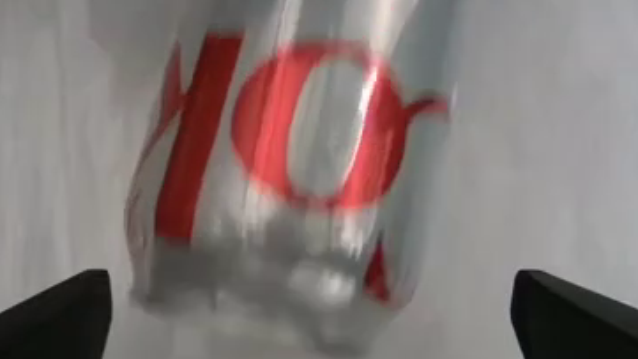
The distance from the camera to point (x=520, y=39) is 7.3 in.
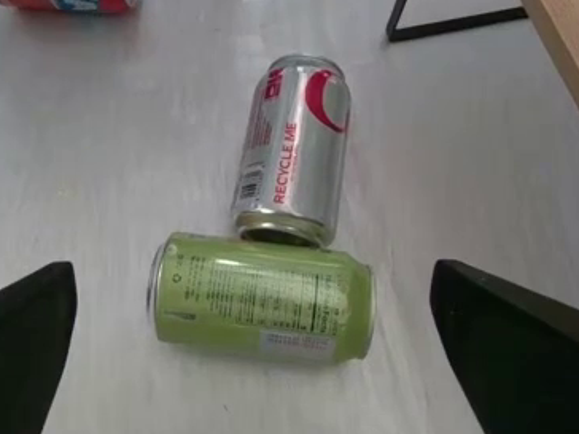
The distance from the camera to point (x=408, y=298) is 13.7 in.
